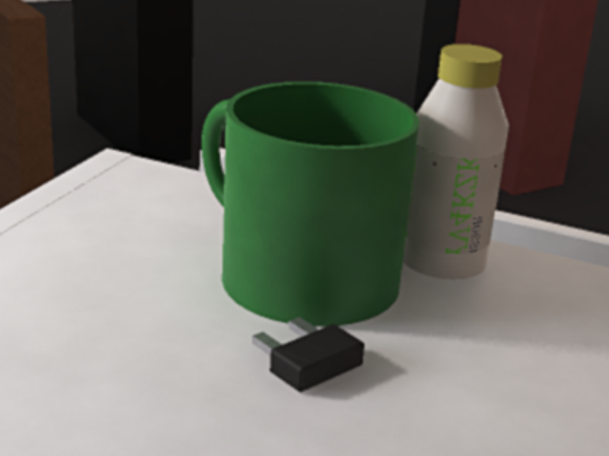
So how far away from us is the bottle located at x=457, y=166 in this picture? Use inches. Leave out the unit.
21.1
What's the depth of the surface at x=446, y=323 in this frame? Use inches. Leave out the unit.
20.5
How far is the bottle located at x=457, y=166 away from the plug located at x=312, y=354? Use inches. Leave out the unit.
5.3
If I drew a straight line from the surface at x=230, y=365 to the mug located at x=312, y=199, how long would it be? Use inches. Leave out the unit.
3.2
